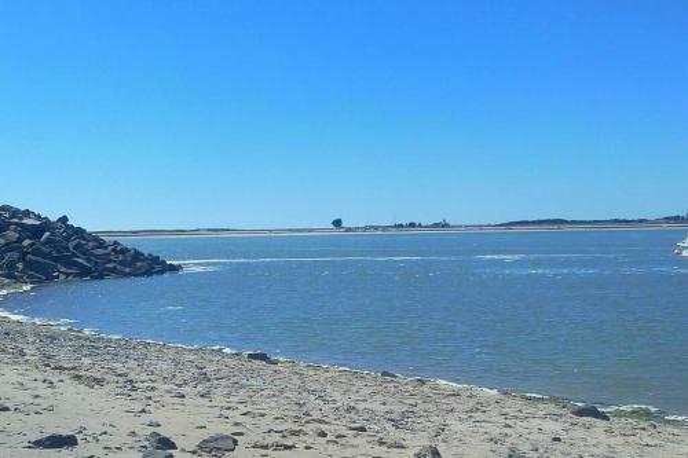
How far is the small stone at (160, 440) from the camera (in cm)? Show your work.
Opposite edges: (147, 437), (177, 448)
Real size ~ 33.7 cm
Apparent size = sqrt((177 - 147)**2 + (448 - 437)**2) = 32 px
Focal length ~ 900 px
Distance from the camera = focal length * real size / apparent size = 900 * 33.7 / 32 = 947.8 cm
